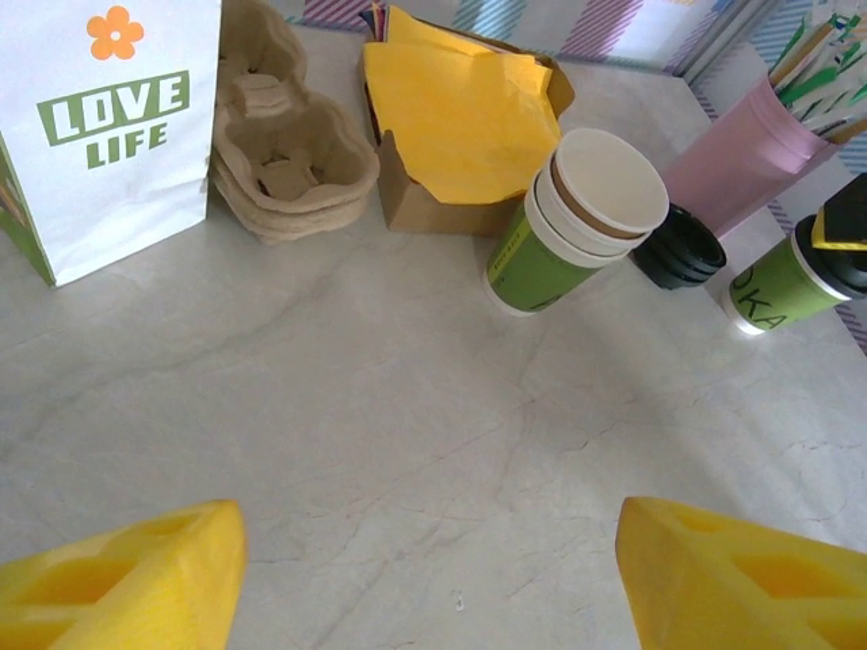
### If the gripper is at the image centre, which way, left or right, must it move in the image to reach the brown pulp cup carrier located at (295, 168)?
Left

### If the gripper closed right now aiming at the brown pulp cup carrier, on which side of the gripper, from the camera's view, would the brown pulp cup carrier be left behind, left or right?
Left

